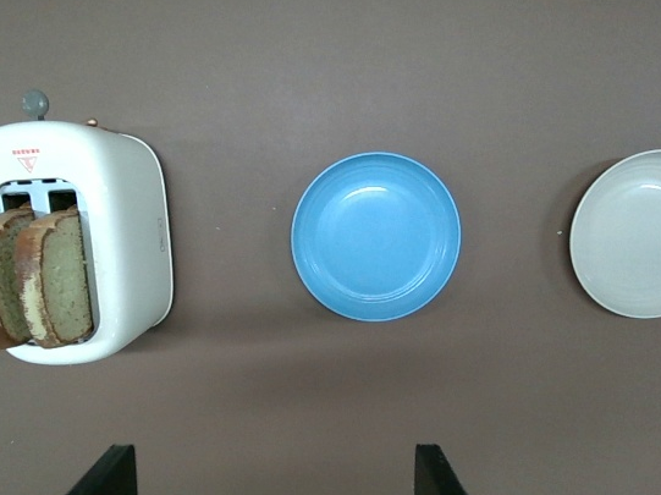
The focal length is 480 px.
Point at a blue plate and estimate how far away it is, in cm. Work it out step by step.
Pixel: (374, 224)
Opposite edges: (291, 237), (460, 237)
Apparent size = 460 - 291 = 169 px
Physical size ≈ 19.8 cm
Depth = focal length · physical size / apparent size = 480 · 19.8 / 169 = 56.2 cm
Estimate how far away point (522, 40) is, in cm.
53.8
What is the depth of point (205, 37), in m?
0.540
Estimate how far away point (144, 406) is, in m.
0.616
